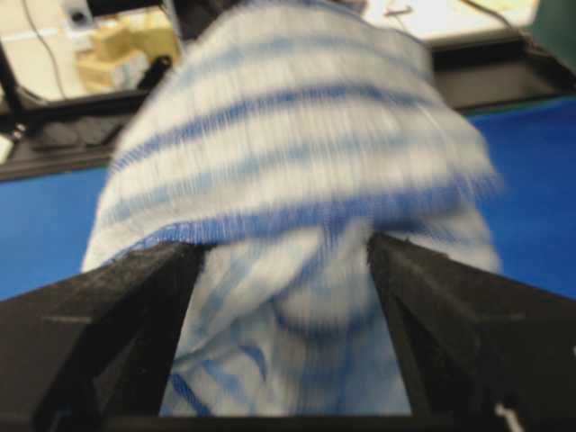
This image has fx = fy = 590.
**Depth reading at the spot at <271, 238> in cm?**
14.4

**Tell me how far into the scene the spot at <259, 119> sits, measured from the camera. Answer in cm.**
13.6

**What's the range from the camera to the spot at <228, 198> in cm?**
13.3

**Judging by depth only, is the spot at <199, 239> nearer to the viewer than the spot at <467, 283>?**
No.

